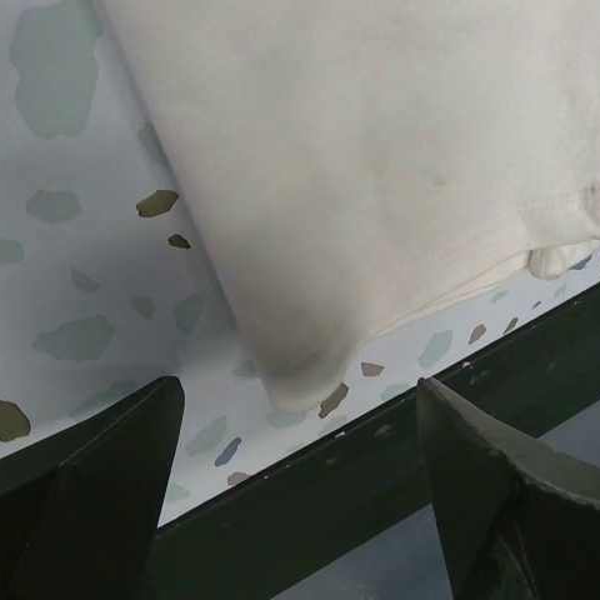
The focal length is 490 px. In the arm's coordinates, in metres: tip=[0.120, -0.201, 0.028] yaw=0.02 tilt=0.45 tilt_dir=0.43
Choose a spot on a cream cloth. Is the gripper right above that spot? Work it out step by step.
Cream cloth: pixel (375, 155)
Where the gripper would land: (276, 345)
Error right in the picture ≈ 0.033 m
Error up in the picture ≈ 0.059 m
Picture right, in the arm's axes = (cos(yaw), sin(yaw)) = (cos(0.02), sin(0.02)) = (1.000, 0.020)
Picture up, in the arm's axes = (-sin(yaw), cos(yaw)) = (-0.020, 1.000)
Move = error right × picture right + error up × picture up = 0.033 × (1.000, 0.020) + 0.059 × (-0.020, 1.000) = (0.032, 0.060) m
New position = tip + move = (0.120, -0.201) + (0.032, 0.060) = (0.152, -0.141) m
Length of the move = √(0.032² + 0.060²) = 0.068 m
Lined up (within 0.02 m)? 0.068 ≥ 0.02, so no
